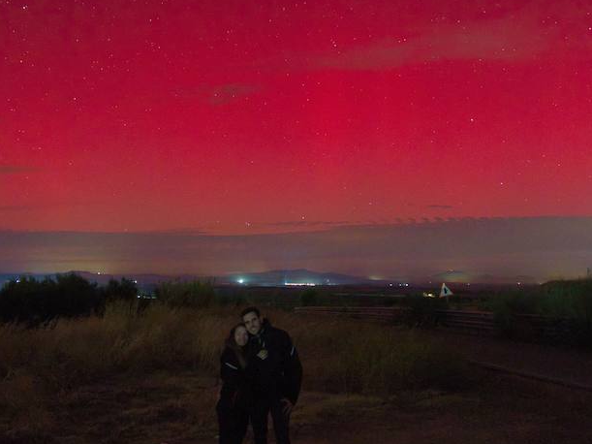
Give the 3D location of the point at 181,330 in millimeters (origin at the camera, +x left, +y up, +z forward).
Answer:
(2889, -2711, 23350)

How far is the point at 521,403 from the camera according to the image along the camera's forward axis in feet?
48.8

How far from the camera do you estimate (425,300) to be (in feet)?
132

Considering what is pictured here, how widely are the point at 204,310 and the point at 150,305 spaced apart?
1.99m

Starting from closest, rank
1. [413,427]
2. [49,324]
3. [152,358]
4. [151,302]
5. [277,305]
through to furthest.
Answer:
[413,427], [152,358], [49,324], [151,302], [277,305]

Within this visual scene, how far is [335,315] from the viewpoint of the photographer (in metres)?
38.2

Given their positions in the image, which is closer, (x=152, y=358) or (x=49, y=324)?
(x=152, y=358)

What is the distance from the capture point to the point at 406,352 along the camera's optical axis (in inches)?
697

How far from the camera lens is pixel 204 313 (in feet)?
93.3

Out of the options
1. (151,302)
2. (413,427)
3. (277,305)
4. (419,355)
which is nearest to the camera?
(413,427)

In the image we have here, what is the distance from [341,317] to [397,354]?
16.1m

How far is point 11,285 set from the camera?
3243 cm

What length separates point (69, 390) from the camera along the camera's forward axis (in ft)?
57.6

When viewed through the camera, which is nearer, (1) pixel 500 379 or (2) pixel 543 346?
(1) pixel 500 379

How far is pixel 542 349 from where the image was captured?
25.2m

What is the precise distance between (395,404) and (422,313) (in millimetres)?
22441

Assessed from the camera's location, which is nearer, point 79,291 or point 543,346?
point 543,346

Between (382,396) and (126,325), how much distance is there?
899 cm

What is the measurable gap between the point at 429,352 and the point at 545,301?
1390 cm

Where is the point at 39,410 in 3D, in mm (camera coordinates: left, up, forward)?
(4131, -3017, 14953)

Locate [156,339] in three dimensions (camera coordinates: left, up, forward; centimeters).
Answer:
(326, -274, 2163)

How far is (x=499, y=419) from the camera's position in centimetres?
1313

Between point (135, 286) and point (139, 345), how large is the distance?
16153mm
